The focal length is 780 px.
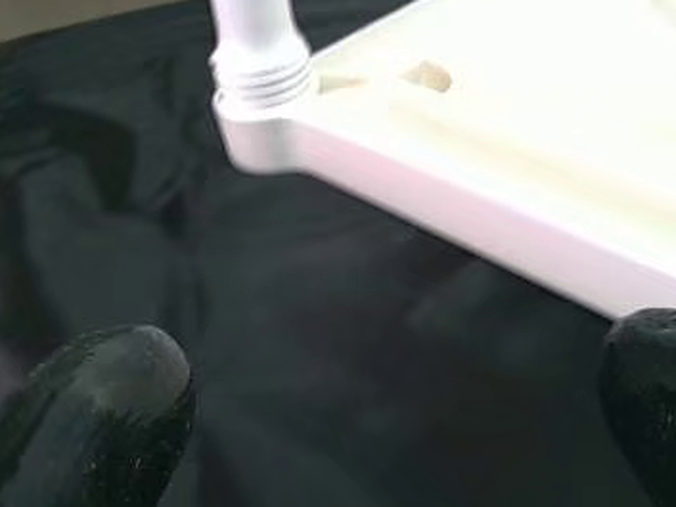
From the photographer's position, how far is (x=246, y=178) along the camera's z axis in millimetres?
356

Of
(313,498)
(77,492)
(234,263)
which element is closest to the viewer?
(77,492)

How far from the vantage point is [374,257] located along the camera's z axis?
0.989ft

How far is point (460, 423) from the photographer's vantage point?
240 millimetres

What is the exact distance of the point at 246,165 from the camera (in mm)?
356

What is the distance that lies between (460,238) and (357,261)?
40 mm

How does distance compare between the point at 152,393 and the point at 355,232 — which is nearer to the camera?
the point at 152,393

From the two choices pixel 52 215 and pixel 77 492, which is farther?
pixel 52 215

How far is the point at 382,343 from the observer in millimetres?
269

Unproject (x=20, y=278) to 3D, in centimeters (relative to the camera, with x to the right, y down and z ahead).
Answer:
(-13.6, 1.1, 33.2)

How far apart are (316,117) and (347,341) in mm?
114

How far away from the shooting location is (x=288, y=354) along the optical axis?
272 millimetres

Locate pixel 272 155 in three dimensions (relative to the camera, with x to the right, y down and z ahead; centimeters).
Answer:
(-2.9, -4.3, 35.1)

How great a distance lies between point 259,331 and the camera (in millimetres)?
283

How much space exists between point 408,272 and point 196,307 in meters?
0.082

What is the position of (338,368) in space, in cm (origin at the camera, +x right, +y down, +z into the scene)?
(0.0, 3.9, 26.4)

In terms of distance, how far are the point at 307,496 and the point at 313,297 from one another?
0.083 meters

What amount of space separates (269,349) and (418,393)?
0.057 metres

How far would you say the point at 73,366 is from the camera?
0.080 meters

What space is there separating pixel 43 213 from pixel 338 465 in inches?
8.13

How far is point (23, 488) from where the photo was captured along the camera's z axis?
0.206 feet

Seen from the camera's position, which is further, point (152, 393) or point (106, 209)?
point (106, 209)

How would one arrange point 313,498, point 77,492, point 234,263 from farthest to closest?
point 234,263
point 313,498
point 77,492
